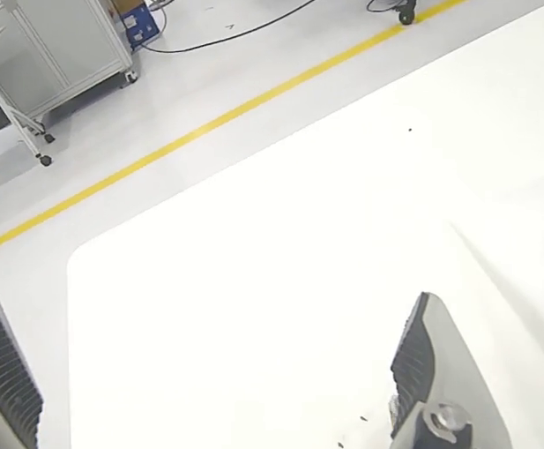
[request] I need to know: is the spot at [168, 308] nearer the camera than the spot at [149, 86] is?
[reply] Yes.
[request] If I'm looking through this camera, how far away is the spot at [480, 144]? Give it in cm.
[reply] 42.7 centimetres.
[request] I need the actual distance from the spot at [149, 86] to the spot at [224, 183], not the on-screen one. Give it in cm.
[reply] 262.8 centimetres.
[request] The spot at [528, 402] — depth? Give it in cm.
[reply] 26.1 centimetres.
